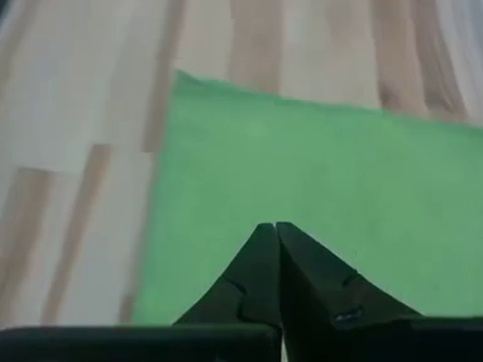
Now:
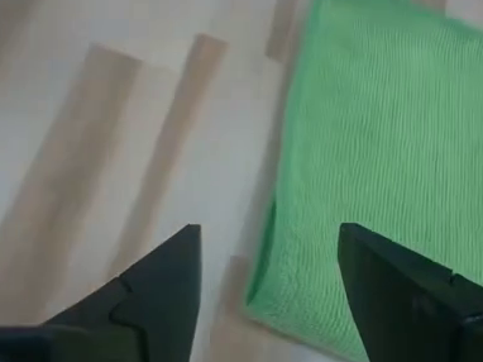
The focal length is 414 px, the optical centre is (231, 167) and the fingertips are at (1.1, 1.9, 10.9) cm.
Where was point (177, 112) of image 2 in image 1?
[80, 203]
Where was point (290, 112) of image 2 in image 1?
[159, 190]
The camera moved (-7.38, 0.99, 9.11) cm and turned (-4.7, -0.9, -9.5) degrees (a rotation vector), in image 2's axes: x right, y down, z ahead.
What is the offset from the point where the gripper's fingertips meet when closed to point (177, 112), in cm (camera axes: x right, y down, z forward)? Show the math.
Same point in image 1: (80, 203)
Lens distortion: small
With the camera's turn undone = (80, 203) rotated by (4.7, 0.9, 9.5) degrees = (86, 144)
Shift in x = 86 - 177 = -91 px
Pixels from centre = 86 - 231 = -145 px
Depth = (focal length × move right - pixels from centre × move ahead) / shift = (414 × (-7.38) - (-145) × 9.11) / (-91) = (-3055.32 - (-1320.95)) / (-91) = -1734.37 / (-91) = 19.1 cm
Right of the camera = (x - centre x) × depth / focal length = (177 - 231) × 19.1 / 414 = -2.5 cm
Down from the camera = (y - centre y) × depth / focal length = (112 - 167) × 19.1 / 414 = -2.5 cm
From the fingertips = (right, down, depth) - fingertips = (-2.5, -2.5, 19.1) - (1.1, 1.9, 10.9) = (-3.6, -4.4, 8.2) cm
Between the fingers? no
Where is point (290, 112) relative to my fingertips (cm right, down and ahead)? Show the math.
Same point in image 1: (159, 190)
Lens distortion: small
With the camera's turn undone = (159, 190) rotated by (4.7, 0.9, 9.5) degrees = (166, 145)
Shift in x = 166 - 290 = -124 px
Pixels from centre = 166 - 231 = -65 px
Depth = (focal length × move right - pixels from centre × move ahead) / shift = (414 × (-7.38) - (-65) × 9.11) / (-124) = (-3055.32 - (-592.15)) / (-124) = -2463.17 / (-124) = 19.9 cm
Right of the camera = (x - centre x) × depth / focal length = (290 - 231) × 19.9 / 414 = 2.8 cm
Down from the camera = (y - centre y) × depth / focal length = (112 - 167) × 19.9 / 414 = -2.6 cm
From the fingertips = (right, down, depth) - fingertips = (2.8, -2.6, 19.9) - (1.1, 1.9, 10.9) = (1.7, -4.5, 9.0) cm
Between the fingers? no
